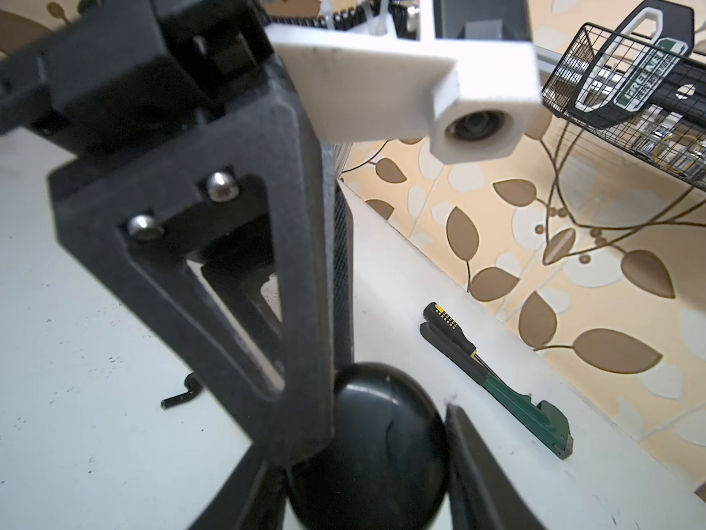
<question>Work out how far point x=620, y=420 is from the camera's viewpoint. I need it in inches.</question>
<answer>19.7 inches.</answer>
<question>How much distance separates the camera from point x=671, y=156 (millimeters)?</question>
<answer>325 millimeters.</answer>
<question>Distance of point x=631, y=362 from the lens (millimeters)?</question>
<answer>483 millimeters.</answer>
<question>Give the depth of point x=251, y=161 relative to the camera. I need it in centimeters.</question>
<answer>6.8 centimeters.</answer>
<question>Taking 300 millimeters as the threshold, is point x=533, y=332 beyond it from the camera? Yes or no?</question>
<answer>Yes.</answer>
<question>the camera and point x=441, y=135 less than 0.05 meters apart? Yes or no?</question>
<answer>No.</answer>
